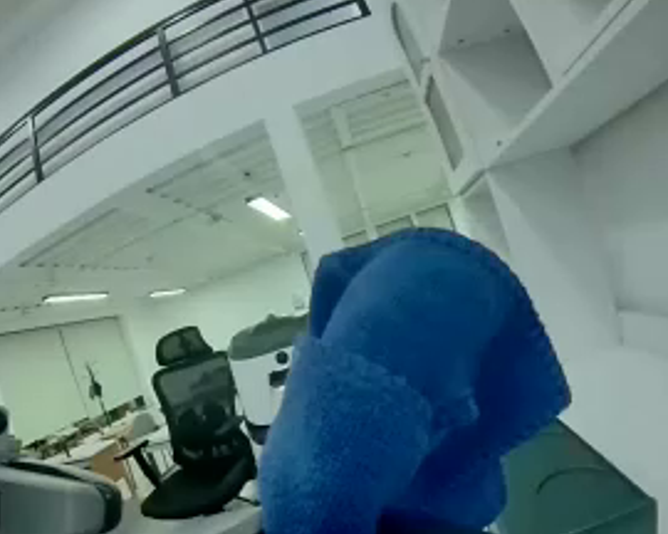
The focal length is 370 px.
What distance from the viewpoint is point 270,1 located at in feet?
8.658

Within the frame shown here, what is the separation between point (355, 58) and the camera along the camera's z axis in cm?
237.9

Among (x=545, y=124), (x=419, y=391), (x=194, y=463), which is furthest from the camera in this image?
(x=194, y=463)

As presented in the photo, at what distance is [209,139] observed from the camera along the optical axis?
250.9cm

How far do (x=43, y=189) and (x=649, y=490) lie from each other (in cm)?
386.0

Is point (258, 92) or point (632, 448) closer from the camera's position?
point (632, 448)

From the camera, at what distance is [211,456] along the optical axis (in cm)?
174.9

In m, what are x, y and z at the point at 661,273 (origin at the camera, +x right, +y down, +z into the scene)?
(0.680, -0.010, 0.641)

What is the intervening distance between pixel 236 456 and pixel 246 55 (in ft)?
9.017

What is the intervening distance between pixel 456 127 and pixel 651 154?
45.2 cm

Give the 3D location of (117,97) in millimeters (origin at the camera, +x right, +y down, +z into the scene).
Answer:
(-1758, -1449, 2770)

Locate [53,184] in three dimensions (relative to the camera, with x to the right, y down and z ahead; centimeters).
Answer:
(-233.7, -76.7, 271.8)

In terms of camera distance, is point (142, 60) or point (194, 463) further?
point (142, 60)

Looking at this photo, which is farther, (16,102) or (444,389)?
(16,102)

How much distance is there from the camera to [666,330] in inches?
24.14

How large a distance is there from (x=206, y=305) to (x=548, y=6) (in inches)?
181.60

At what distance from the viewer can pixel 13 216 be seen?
2785 millimetres

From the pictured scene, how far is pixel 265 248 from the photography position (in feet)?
14.482

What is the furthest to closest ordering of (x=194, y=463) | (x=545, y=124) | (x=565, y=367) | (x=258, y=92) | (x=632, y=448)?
(x=258, y=92), (x=194, y=463), (x=565, y=367), (x=545, y=124), (x=632, y=448)

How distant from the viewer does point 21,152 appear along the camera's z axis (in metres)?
2.871

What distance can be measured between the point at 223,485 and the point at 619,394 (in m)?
1.614

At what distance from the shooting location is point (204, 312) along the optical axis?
456.6 cm

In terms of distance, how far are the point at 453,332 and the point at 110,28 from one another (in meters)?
3.866
